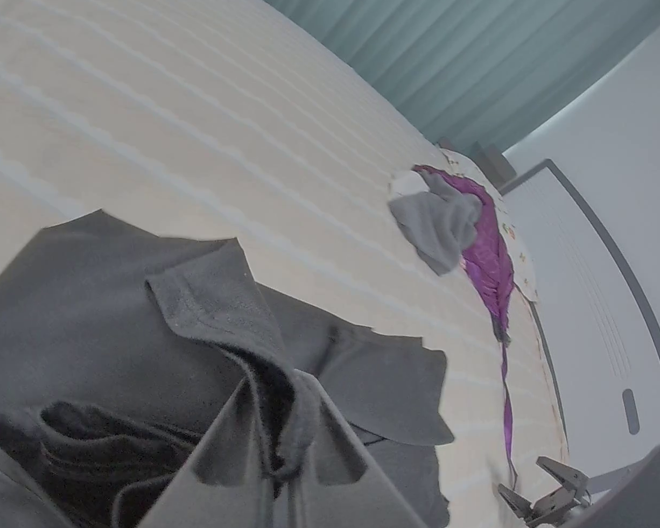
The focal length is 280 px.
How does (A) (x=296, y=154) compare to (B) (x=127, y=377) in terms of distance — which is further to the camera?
(A) (x=296, y=154)

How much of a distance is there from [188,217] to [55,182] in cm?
10.8

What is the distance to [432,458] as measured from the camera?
0.869ft

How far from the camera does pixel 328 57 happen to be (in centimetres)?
86.9

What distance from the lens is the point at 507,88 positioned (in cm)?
130.3

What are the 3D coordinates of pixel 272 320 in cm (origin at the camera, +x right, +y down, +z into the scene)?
(-4.1, 4.2, 20.2)

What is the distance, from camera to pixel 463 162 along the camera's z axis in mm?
1260

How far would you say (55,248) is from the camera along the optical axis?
11.6 centimetres

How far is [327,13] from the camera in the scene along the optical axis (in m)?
1.069

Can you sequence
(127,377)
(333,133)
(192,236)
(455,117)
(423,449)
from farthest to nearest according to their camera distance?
(455,117), (333,133), (423,449), (192,236), (127,377)

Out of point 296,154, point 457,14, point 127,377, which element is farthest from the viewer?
point 457,14

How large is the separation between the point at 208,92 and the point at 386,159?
44.0 centimetres

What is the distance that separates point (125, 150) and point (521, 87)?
6.299 ft

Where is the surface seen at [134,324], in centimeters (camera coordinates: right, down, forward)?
(-10.8, 3.7, 13.3)

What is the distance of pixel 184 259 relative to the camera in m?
0.172

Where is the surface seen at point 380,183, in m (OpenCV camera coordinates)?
(0.097, -0.149, 0.517)

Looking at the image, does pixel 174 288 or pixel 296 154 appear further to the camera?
pixel 296 154

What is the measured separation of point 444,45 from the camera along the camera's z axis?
1.168 metres

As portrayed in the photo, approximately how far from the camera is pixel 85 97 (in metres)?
0.168

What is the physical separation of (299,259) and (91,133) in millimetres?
225

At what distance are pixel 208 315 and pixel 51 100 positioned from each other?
0.238 meters

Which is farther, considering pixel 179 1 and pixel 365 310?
pixel 179 1

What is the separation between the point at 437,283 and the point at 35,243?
527mm
